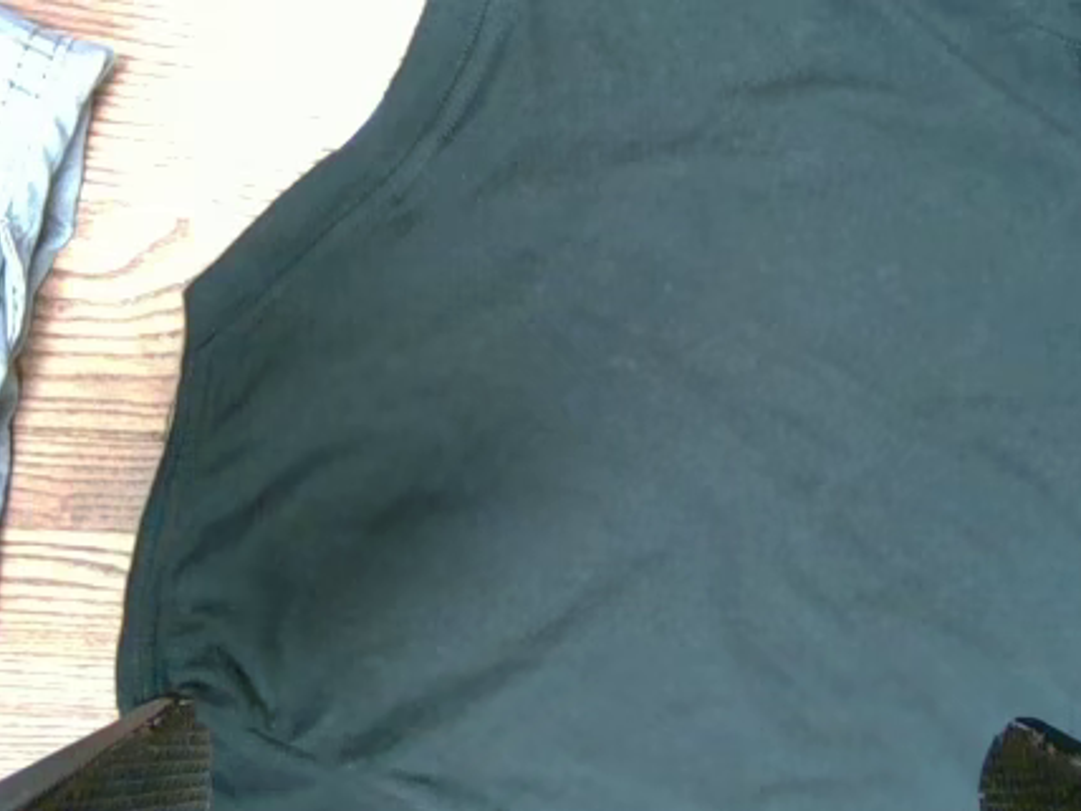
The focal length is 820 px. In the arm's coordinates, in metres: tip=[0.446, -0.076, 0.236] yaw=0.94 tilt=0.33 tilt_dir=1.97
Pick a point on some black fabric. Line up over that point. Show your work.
Black fabric: at (791, 413)
Going straight down, the gripper lands at: (495, 435)
Gap right in the image ≈ 0.124 m
Gap up in the image ≈ 0.008 m
Image right, in the arm's axes = (cos(yaw), sin(yaw)) = (cos(0.94), sin(0.94)) = (0.590, 0.808)
Image up, in the arm's axes = (-sin(yaw), cos(yaw)) = (-0.808, 0.590)
Move = gap right · image right + gap up · image up = 0.124 · (0.590, 0.808) + 0.008 · (-0.808, 0.590) = (0.067, 0.105) m
Goal = tip + move = (0.446, -0.076) + (0.067, 0.105) = (0.513, 0.029) m
Distance to move = √(0.067² + 0.105²) = 0.125 m
Lined up before the move (within 0.02 m)? 0.125 ≥ 0.02, so no
